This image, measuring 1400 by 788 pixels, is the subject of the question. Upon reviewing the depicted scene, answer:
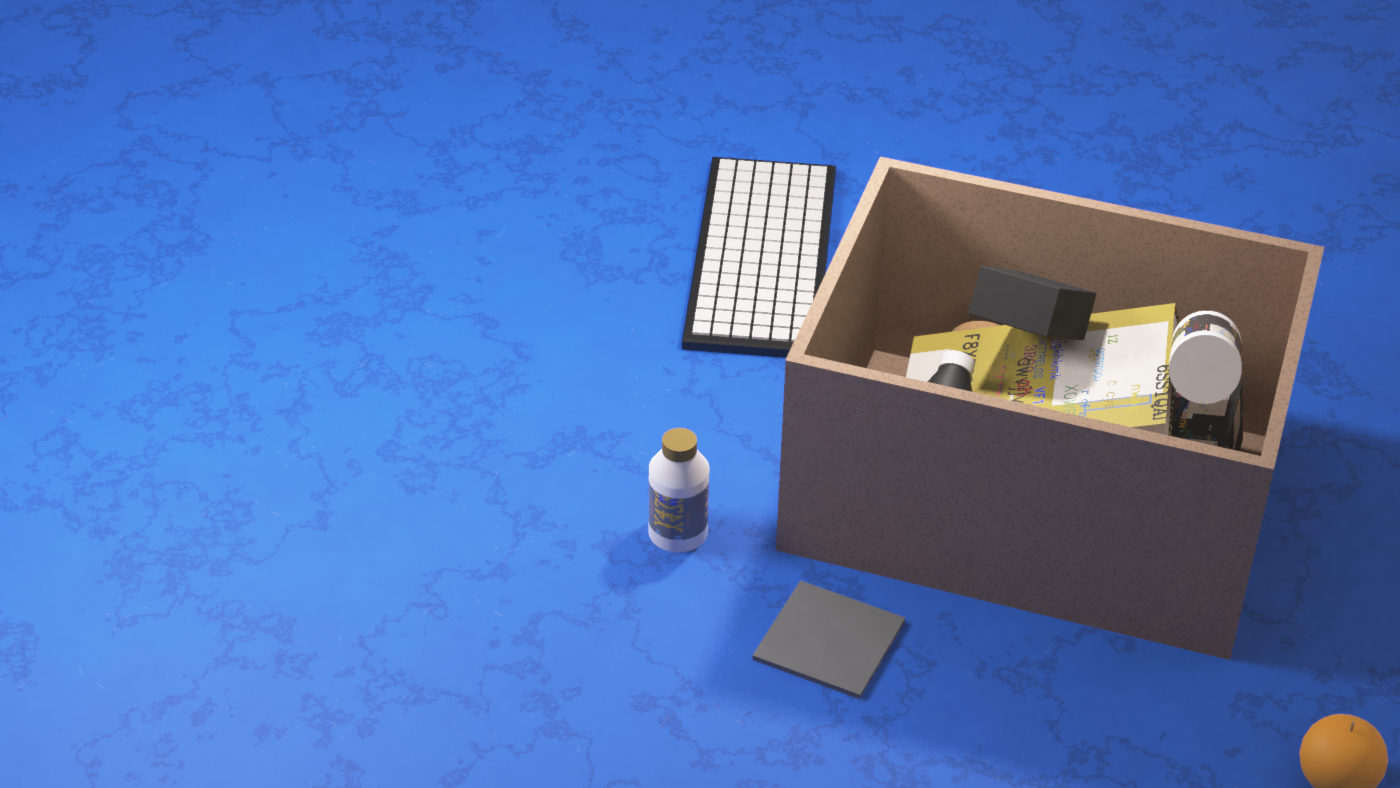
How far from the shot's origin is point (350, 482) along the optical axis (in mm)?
2259

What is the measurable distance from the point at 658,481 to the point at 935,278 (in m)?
0.357

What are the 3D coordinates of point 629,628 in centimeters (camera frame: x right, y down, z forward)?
(-6.0, 19.9, 213.0)

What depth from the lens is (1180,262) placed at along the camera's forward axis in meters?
2.228

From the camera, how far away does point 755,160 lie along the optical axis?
2.614m

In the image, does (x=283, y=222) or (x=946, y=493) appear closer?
(x=946, y=493)

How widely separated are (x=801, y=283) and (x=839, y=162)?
0.756 feet

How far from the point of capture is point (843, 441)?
2.095 m

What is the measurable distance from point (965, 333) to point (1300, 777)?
49.9 cm

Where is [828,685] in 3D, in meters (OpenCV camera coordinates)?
(0.107, 0.242, 2.081)

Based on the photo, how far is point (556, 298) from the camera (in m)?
2.460

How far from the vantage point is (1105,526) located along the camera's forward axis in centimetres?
206.3

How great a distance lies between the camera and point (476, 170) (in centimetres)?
261.7

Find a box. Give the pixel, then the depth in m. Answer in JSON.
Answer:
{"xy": [1032, 303], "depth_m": 2.133}

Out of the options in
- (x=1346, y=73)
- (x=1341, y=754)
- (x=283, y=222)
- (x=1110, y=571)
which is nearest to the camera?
(x=1341, y=754)

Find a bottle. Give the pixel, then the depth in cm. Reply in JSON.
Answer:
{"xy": [1205, 357], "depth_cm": 206.5}

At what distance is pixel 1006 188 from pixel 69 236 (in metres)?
0.950

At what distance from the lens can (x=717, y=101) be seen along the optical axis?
2.718 metres

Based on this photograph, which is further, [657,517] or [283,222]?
[283,222]
